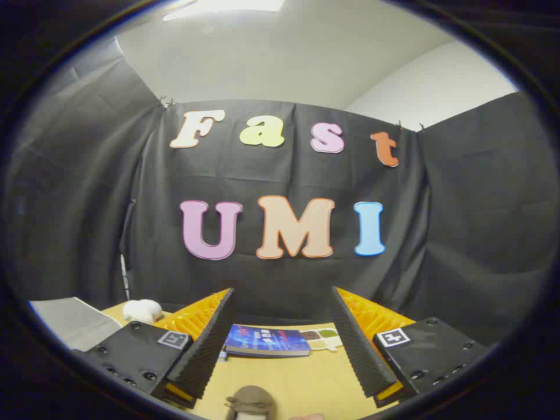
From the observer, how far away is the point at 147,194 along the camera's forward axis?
2.639 feet

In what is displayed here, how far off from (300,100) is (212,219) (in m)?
1.886

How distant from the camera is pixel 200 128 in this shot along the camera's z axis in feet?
2.986

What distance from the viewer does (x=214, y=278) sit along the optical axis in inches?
31.54

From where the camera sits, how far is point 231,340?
43.0 centimetres

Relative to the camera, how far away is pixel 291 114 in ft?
3.188

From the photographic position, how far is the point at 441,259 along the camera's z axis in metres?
0.741

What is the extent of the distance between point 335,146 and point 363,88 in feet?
4.457

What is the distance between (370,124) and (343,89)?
1.014 meters

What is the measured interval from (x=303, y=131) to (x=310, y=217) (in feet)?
1.753

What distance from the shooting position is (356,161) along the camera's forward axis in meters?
0.959

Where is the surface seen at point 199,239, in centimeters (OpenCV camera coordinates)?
(-37.7, 15.3, 82.4)

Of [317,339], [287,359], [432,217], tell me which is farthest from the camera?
[432,217]

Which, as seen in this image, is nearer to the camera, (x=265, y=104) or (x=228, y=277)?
(x=228, y=277)

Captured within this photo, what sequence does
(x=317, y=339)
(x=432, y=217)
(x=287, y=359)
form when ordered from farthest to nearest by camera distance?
(x=432, y=217) → (x=317, y=339) → (x=287, y=359)

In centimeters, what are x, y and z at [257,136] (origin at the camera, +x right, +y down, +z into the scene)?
(-12.0, -44.2, 92.8)

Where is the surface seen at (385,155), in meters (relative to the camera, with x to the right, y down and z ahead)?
(0.631, -0.386, 0.986)

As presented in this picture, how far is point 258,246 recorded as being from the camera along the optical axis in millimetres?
842

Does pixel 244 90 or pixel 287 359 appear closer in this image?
pixel 287 359

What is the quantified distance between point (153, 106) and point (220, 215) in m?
0.927

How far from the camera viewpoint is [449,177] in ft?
2.507

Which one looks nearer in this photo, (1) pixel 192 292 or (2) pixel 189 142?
(1) pixel 192 292

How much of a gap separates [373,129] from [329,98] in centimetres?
114.9
